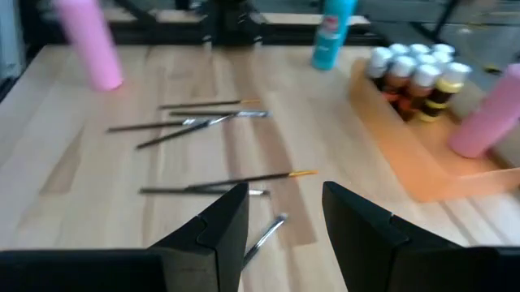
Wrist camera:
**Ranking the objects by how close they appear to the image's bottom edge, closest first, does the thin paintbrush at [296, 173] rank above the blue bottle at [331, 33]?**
Yes

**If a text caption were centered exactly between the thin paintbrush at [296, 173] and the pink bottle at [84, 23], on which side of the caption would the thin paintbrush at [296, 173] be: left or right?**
Right

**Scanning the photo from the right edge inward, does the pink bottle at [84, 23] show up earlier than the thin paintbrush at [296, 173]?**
No

